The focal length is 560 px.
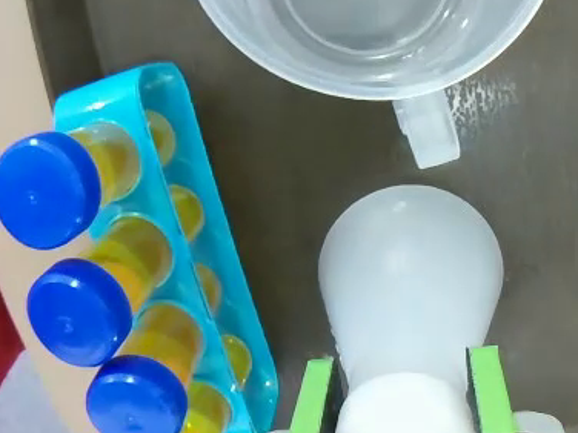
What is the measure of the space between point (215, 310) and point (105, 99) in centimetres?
11.0

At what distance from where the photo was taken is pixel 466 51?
0.448ft

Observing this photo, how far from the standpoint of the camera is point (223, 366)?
0.744 ft

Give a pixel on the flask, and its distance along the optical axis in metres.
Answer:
(412, 274), 0.189 metres

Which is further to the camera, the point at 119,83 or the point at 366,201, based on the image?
the point at 366,201

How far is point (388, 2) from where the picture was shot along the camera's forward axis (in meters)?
0.229

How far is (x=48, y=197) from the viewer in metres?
0.152

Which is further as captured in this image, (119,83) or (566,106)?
(566,106)

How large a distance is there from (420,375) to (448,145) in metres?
0.068

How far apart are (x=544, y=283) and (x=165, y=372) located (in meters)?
0.191

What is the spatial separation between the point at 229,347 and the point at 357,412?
0.138 m

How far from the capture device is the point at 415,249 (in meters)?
0.203

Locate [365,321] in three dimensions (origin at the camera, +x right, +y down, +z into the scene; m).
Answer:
(0.023, 0.033, 0.171)

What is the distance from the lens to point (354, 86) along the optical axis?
0.131 meters

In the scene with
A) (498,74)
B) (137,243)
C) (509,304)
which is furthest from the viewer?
(509,304)

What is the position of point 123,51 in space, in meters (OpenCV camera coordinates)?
(-0.079, -0.077, 0.248)

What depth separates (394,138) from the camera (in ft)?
0.812

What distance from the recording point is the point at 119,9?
24.3 centimetres
